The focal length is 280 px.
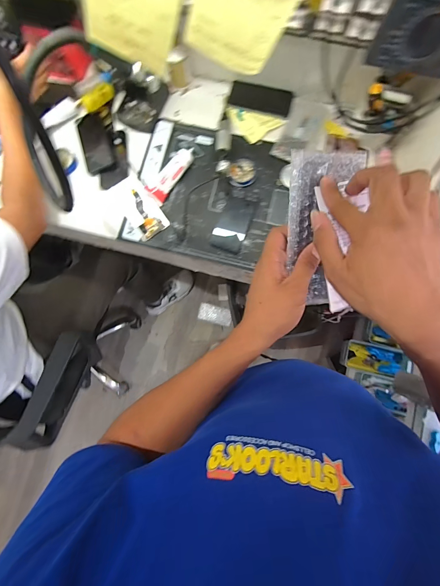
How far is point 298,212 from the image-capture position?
1.029ft

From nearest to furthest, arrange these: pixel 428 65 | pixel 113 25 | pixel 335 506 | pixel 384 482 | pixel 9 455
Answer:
pixel 335 506
pixel 384 482
pixel 428 65
pixel 113 25
pixel 9 455

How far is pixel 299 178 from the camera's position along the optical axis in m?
0.30

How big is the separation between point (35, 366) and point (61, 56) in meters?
0.79

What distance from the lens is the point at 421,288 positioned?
9.72 inches

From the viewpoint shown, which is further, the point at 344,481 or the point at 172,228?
the point at 172,228

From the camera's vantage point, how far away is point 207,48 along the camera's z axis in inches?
13.84

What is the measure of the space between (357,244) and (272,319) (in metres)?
0.11

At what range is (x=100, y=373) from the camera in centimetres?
128.6

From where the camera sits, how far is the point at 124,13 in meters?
0.33

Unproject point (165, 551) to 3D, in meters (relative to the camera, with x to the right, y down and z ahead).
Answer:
(-0.030, 0.141, 0.154)

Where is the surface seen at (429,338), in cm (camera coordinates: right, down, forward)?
(18.2, 3.9, 24.7)

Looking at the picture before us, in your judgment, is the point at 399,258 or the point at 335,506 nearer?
the point at 335,506

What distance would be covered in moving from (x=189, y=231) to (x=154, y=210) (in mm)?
102

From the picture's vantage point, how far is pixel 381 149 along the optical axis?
66.8 cm

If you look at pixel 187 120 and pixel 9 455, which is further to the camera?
pixel 9 455

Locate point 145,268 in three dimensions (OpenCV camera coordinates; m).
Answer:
(-0.268, -0.089, 1.017)

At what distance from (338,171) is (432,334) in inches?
7.40

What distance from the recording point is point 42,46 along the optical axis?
1.410 ft

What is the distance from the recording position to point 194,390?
1.109 feet

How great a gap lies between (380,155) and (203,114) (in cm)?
44.2

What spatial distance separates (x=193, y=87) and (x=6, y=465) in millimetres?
1684

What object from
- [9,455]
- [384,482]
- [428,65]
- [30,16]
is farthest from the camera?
[9,455]
